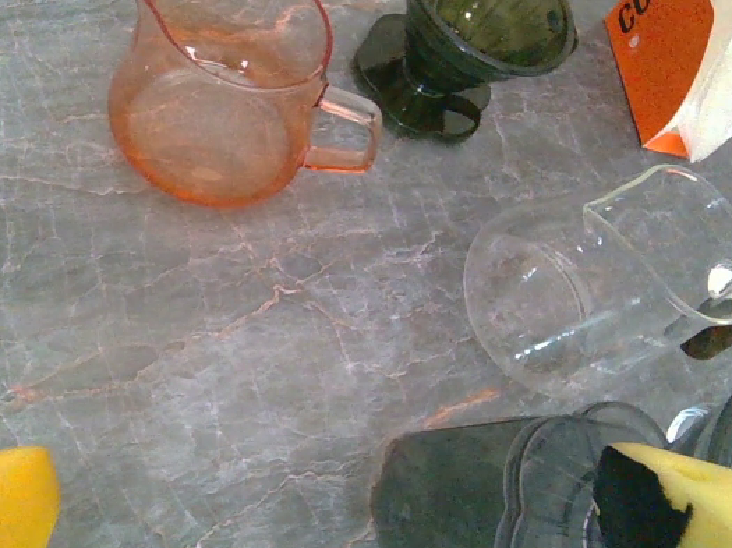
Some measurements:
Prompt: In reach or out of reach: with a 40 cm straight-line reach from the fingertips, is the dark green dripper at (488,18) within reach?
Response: yes

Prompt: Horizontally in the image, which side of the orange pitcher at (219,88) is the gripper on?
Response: right

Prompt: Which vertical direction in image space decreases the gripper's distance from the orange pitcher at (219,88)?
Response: up

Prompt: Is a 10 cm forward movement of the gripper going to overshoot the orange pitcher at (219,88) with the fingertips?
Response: no

